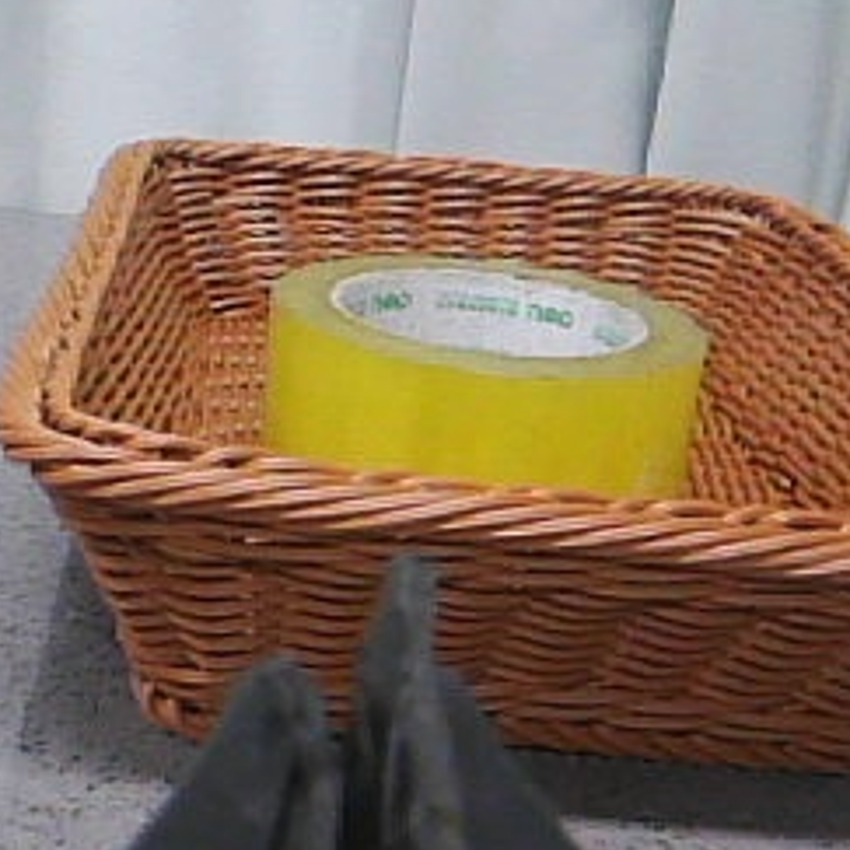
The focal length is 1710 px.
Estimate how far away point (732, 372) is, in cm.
56.6
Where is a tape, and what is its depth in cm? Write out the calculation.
Pixel: (522, 372)
Edges: (269, 347), (697, 391)
Size in pixels = sqrt((697 - 269)^2 + (391 - 347)^2) = 430 px
True size ≈ 10.5 cm
Distance from the camera = focal length * true size / size in pixels = 1710 * 10.5 / 430 = 41.8 cm
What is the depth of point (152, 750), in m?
0.337
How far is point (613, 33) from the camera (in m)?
0.771
